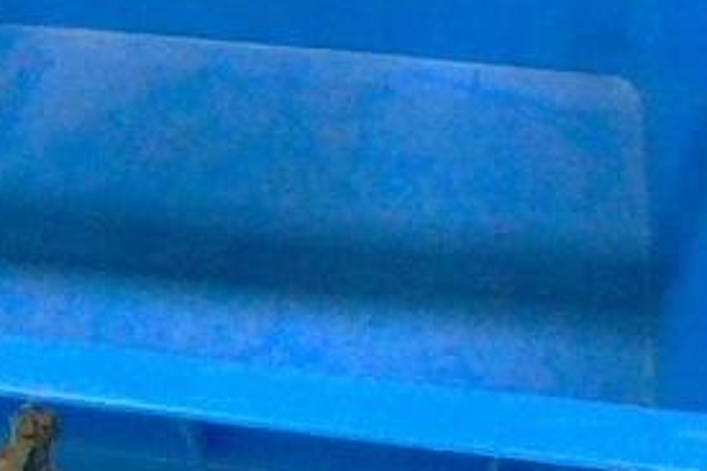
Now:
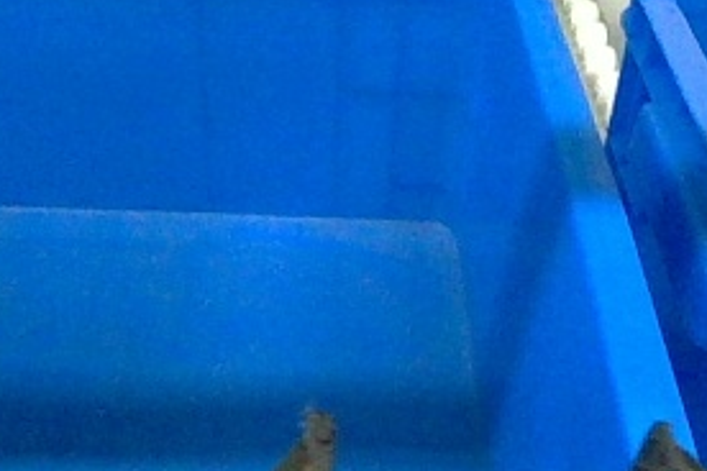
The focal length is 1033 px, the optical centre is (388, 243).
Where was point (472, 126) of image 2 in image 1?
out of view
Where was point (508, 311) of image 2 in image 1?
[693, 176]
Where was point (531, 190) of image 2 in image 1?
out of view
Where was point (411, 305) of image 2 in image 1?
[587, 163]
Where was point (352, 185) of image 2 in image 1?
[535, 34]
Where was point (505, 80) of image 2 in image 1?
out of view
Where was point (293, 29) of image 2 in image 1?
out of view
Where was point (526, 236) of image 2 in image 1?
out of view
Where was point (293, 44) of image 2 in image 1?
out of view
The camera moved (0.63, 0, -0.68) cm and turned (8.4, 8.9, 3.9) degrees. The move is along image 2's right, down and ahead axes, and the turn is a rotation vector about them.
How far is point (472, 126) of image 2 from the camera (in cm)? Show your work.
In image 1: out of view, so can't triangulate
Estimated depth ≈ 48.5 cm
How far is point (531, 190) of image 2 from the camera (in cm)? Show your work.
In image 1: out of view, so can't triangulate
Estimated depth ≈ 37.1 cm
